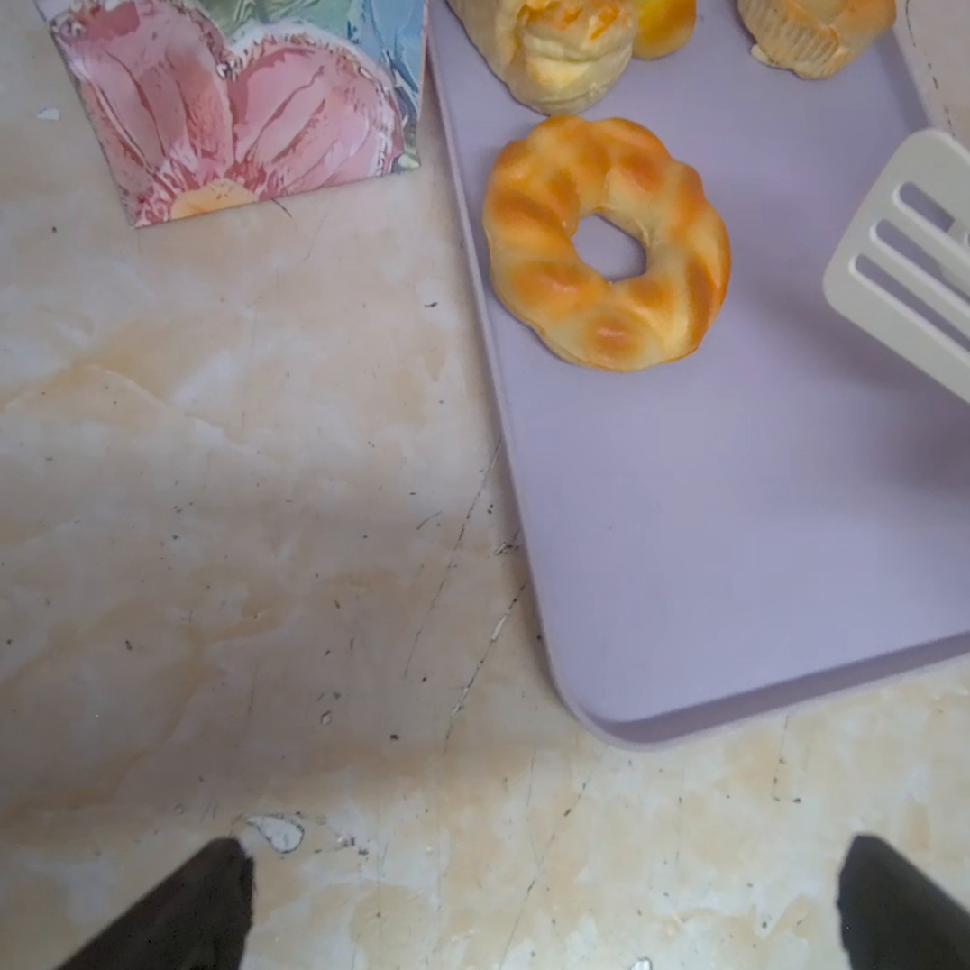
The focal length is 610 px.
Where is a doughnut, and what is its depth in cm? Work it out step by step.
Location: (581, 169)
Opposite edges: (606, 120), (606, 369)
Size in pixels = 369 − 120 = 249 px
True size ≈ 10.2 cm
Depth = focal length × true size / size in pixels = 610 × 10.2 / 249 = 25.0 cm
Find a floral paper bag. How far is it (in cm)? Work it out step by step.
Location: (251, 97)
Opposite edges: (87, 110), (418, 110)
Size in pixels = 418 − 87 = 331 px
True size ≈ 10.4 cm
Depth = focal length × true size / size in pixels = 610 × 10.4 / 331 = 19.2 cm
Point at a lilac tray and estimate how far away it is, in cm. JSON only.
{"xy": [791, 529], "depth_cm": 25.7}
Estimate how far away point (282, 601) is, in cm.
20.1
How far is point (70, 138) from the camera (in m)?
0.22
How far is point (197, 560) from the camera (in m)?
0.20
